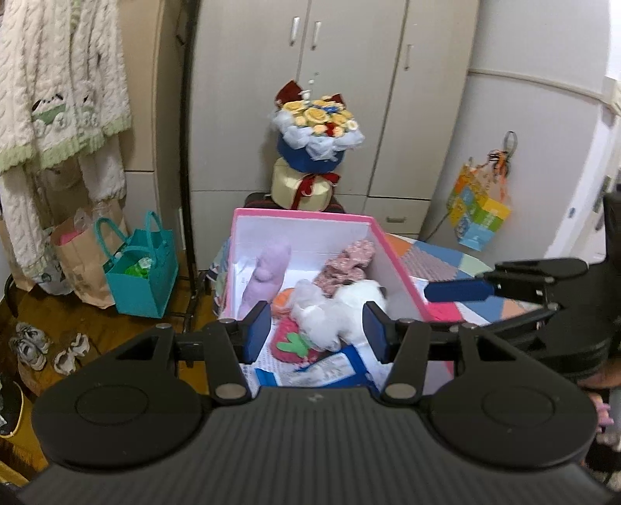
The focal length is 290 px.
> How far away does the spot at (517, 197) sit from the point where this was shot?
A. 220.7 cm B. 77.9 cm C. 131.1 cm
B
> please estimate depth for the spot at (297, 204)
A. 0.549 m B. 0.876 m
B
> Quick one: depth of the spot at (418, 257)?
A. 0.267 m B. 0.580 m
B
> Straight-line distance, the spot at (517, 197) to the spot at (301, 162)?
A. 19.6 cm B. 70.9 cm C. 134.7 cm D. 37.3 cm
B
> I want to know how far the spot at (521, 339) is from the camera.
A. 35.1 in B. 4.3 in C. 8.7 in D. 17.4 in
B
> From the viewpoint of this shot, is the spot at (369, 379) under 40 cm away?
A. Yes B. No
A
